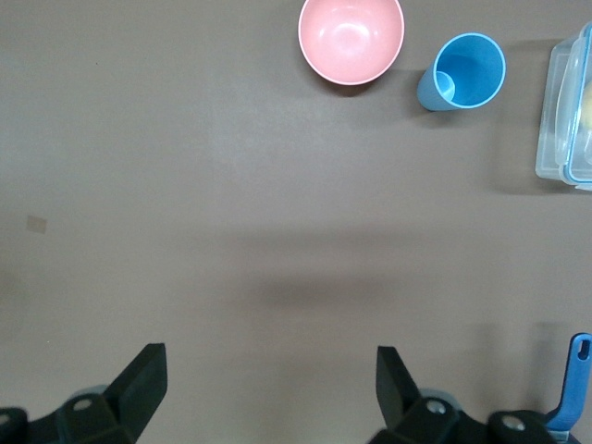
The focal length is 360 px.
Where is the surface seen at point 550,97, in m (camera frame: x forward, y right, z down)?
(0.504, 0.359, -0.179)

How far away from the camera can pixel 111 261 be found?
1.826 ft

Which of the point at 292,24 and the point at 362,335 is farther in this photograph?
the point at 362,335

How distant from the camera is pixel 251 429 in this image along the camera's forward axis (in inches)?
23.54

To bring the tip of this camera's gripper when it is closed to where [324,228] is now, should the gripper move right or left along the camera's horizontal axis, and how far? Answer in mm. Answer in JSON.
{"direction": "right", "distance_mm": 50}

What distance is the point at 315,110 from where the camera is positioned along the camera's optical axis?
520 mm

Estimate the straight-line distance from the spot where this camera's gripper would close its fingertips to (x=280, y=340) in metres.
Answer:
0.43

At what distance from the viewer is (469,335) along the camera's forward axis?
0.57 meters

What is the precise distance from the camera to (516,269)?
55.2 centimetres

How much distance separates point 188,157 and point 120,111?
0.389 feet

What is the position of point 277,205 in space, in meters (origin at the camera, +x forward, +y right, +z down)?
(0.541, -0.032, -0.027)

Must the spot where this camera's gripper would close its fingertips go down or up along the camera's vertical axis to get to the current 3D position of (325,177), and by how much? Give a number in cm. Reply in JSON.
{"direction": "up", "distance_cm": 12.9}

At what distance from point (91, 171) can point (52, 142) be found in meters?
0.07

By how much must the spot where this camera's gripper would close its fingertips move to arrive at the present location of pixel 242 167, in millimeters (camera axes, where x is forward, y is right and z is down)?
(369, -72, -142)

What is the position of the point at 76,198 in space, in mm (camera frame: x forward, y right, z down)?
(542, -339, -38)

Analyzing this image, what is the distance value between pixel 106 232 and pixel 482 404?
0.67 meters

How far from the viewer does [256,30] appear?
1.655 ft

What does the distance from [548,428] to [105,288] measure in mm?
690

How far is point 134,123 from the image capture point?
1.723ft

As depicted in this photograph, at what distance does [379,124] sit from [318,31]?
0.15 m

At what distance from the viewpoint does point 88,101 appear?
1.710ft

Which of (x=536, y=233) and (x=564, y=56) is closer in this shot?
(x=564, y=56)

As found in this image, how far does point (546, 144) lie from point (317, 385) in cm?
50.4

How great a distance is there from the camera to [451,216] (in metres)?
0.54

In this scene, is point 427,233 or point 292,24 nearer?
point 292,24
